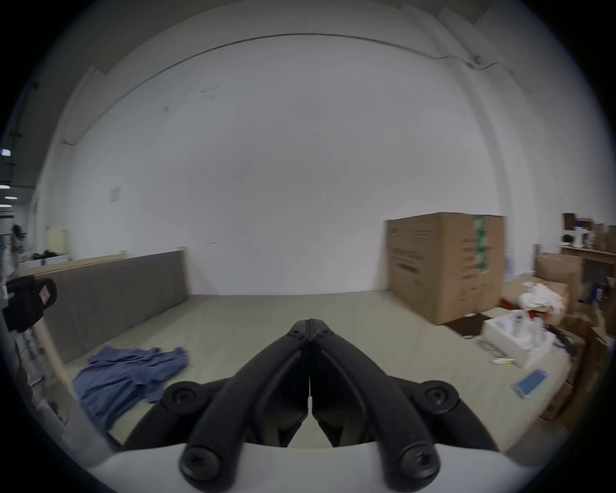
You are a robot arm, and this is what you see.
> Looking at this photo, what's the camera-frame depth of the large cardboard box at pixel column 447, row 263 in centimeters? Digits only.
61.0
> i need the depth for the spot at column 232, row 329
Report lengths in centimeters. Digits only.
73.2
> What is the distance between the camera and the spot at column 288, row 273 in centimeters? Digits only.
123.1
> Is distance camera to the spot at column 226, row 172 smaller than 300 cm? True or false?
True
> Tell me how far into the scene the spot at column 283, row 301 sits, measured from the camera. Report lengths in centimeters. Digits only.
109.8
